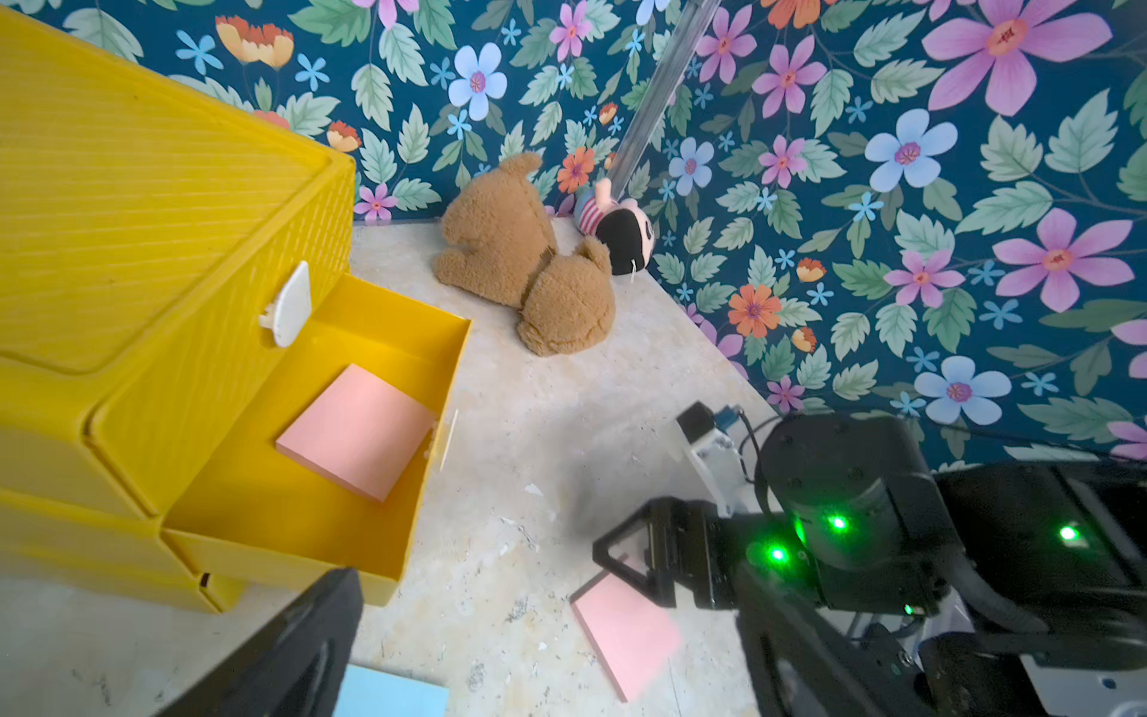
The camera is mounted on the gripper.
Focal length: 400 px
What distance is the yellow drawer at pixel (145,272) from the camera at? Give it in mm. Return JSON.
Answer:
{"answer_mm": 149}
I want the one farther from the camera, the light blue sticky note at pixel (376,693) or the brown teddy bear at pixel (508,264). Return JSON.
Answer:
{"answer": "brown teddy bear"}
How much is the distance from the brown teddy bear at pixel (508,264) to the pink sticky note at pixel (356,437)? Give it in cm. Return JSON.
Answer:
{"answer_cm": 26.6}
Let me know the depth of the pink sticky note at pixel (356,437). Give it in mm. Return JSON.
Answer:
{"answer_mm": 276}
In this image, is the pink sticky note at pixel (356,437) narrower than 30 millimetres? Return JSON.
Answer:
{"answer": false}
